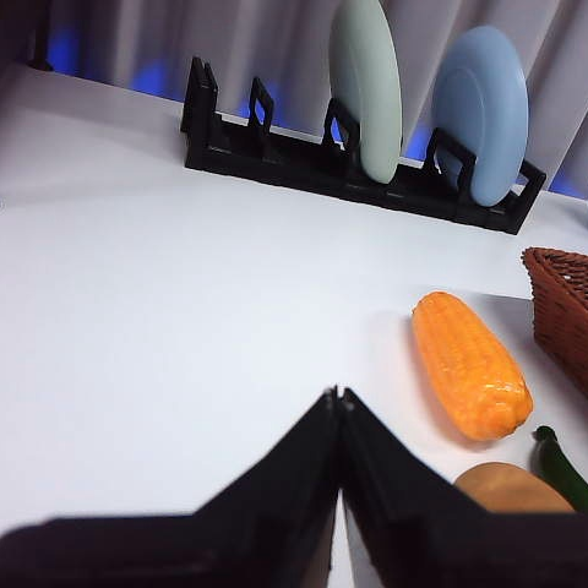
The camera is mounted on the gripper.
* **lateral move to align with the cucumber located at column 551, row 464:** right by 118 millimeters
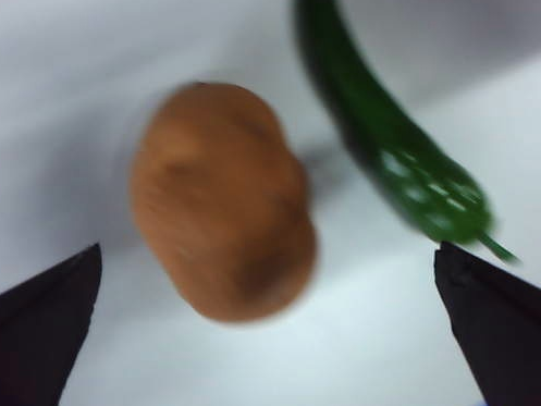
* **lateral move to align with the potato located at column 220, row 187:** left by 16 millimeters
